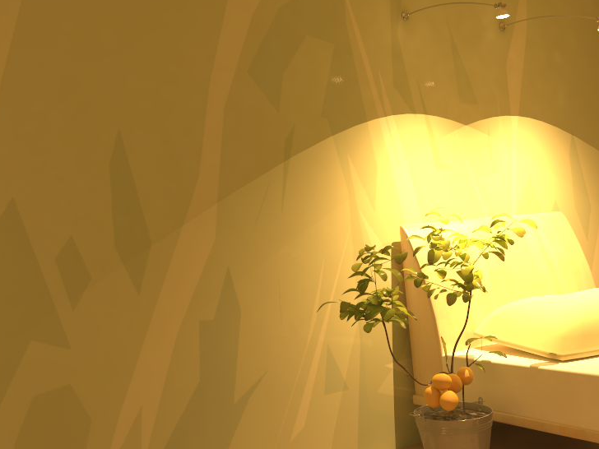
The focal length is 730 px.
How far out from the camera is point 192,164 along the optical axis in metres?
2.54

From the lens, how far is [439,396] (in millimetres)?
2430

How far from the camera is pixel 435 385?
95.7 inches

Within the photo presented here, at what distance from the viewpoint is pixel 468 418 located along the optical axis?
2456 millimetres

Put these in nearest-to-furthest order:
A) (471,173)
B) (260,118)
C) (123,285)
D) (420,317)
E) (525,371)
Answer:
1. (123,285)
2. (525,371)
3. (260,118)
4. (420,317)
5. (471,173)

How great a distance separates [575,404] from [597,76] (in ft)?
7.06

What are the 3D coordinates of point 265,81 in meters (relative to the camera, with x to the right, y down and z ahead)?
(-0.13, -0.54, 2.74)

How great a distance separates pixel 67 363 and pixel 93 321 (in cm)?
15

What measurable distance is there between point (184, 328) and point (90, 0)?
1.15m

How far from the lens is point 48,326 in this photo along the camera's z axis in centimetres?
223

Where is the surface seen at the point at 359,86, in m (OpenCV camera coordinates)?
(0.24, -0.57, 2.99)

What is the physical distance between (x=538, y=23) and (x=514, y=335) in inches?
68.1

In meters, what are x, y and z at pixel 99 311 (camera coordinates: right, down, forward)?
(-0.64, 0.28, 2.32)

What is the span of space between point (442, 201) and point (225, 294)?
1.14 metres

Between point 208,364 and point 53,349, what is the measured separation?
55 centimetres

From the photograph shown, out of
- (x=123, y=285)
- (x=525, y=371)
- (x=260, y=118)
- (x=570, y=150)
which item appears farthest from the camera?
(x=570, y=150)

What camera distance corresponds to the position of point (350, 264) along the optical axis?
291 cm

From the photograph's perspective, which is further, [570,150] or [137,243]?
[570,150]

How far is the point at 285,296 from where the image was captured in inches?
107

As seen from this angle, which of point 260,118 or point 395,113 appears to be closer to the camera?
point 260,118

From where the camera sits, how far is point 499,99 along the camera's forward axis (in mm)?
3466

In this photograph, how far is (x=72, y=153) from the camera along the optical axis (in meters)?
2.30

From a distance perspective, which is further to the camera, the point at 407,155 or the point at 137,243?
the point at 407,155
